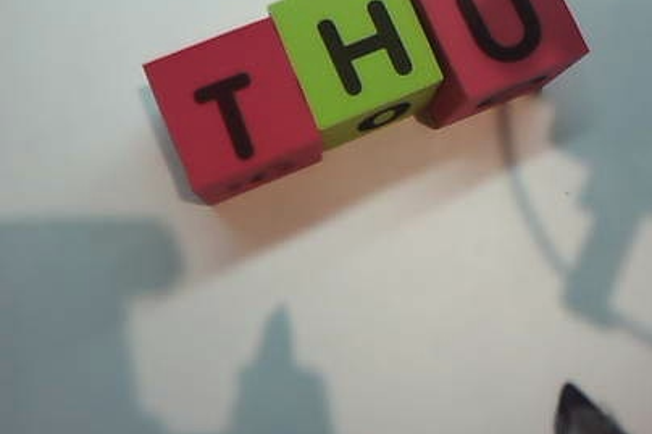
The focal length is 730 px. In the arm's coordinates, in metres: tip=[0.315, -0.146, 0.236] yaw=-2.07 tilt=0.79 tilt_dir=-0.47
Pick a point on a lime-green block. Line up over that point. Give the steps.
Lime-green block: at (360, 54)
Spot straight below the gripper: (322, 354)
Error right in the picture ≈ 0.012 m
Error up in the picture ≈ 0.107 m
Picture right, in the arm's axes = (cos(yaw), sin(yaw)) = (cos(-2.07), sin(-2.07)) = (-0.479, -0.878)
Picture up, in the arm's axes = (-sin(yaw), cos(yaw)) = (0.878, -0.479)
Move = error right · picture right + error up · picture up = 0.012 · (-0.479, -0.878) + 0.107 · (0.878, -0.479) = (0.088, -0.062) m
Goal = tip + move = (0.315, -0.146) + (0.088, -0.062) = (0.403, -0.208) m
Distance to move = √(0.088² + (-0.062)²) = 0.108 m
Lined up to begin with (within 0.02 m)? 0.108 ≥ 0.02, so no
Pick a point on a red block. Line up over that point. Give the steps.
Red block: at (228, 91)
Spot straight below the gripper: (322, 354)
Error right in the picture ≈ -0.036 m
Error up in the picture ≈ 0.091 m
Picture right, in the arm's axes = (cos(yaw), sin(yaw)) = (cos(-2.07), sin(-2.07)) = (-0.479, -0.878)
Picture up, in the arm's axes = (-sin(yaw), cos(yaw)) = (0.878, -0.479)
Move = error right · picture right + error up · picture up = -0.036 · (-0.479, -0.878) + 0.091 · (0.878, -0.479) = (0.097, -0.012) m
Goal = tip + move = (0.315, -0.146) + (0.097, -0.012) = (0.412, -0.158) m
Distance to move = √(0.097² + (-0.012)²) = 0.098 m
Lined up to begin with (within 0.02 m)? 0.098 ≥ 0.02, so no
